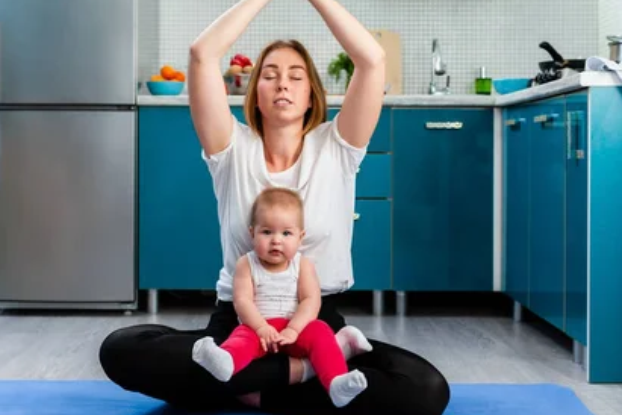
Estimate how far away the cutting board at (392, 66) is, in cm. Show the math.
Opposite edges: (385, 29), (399, 94)
True size: about 31.2 cm
Size in the image = sqrt((399 - 385)^2 + (94 - 29)^2) = 66 px
Focal length: about 930 px
Depth = focal length * true size / size in the image = 930 * 31.2 / 66 = 439.6 cm
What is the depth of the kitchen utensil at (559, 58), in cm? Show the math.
Opposite edges: (538, 46), (584, 67)
True size: about 19.6 cm
Size in the image = sqrt((584 - 538)^2 + (67 - 46)^2) = 51 px
Depth = focal length * true size / size in the image = 930 * 19.6 / 51 = 357.4 cm
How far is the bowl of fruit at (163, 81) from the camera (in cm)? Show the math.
Opposite edges: (146, 83), (184, 83)
True size: about 16.2 cm
Size in the image = 184 - 146 = 38 px
Depth = focal length * true size / size in the image = 930 * 16.2 / 38 = 396.5 cm
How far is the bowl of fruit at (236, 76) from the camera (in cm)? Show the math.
Opposite edges: (243, 54), (231, 94)
True size: about 18.4 cm
Size in the image = sqrt((243 - 231)^2 + (94 - 54)^2) = 42 px
Depth = focal length * true size / size in the image = 930 * 18.4 / 42 = 407.4 cm
